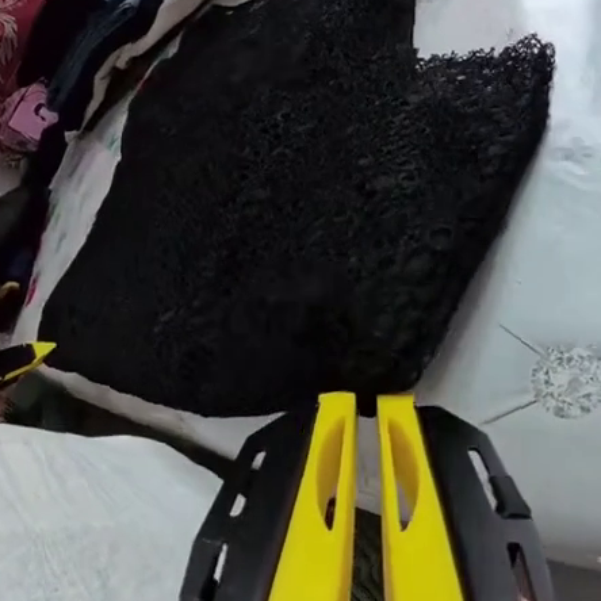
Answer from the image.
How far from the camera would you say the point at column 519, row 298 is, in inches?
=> 7.3 inches.
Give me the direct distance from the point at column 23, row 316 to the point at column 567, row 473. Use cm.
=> 114.9 centimeters.
